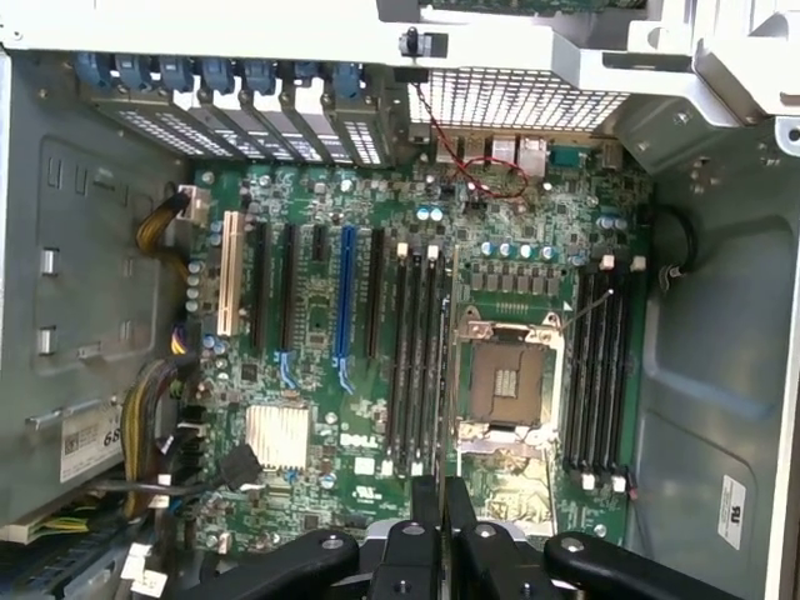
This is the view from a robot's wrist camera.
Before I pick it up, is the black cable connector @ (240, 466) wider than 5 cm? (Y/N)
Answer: N
